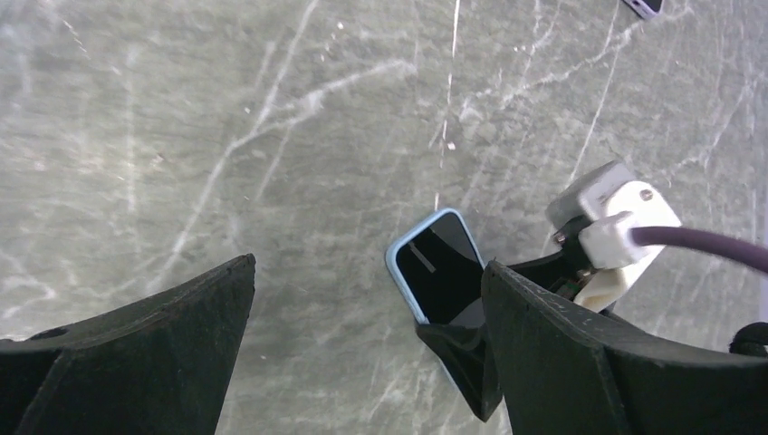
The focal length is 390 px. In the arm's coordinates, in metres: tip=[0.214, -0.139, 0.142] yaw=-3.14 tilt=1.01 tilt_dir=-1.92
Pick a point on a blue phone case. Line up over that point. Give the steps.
Blue phone case: pixel (401, 242)
Where the gripper would land: (280, 250)
Error right in the picture ≈ 0.093 m
Error up in the picture ≈ 0.005 m
Picture right, in the arm's axes = (cos(yaw), sin(yaw)) = (cos(-3.14), sin(-3.14)) = (-1.000, -0.002)
Picture up, in the arm's axes = (-sin(yaw), cos(yaw)) = (0.002, -1.000)
Move = error right * picture right + error up * picture up = 0.093 * (-1.000, -0.002) + 0.005 * (0.002, -1.000) = (-0.093, -0.005) m
New position = tip + move = (0.214, -0.139) + (-0.093, -0.005) = (0.121, -0.144) m
Distance to move = sqrt((-0.093)^2 + (-0.005)^2) = 0.093 m
Lined up before moving (within 0.02 m)? 0.093 >= 0.02, so no
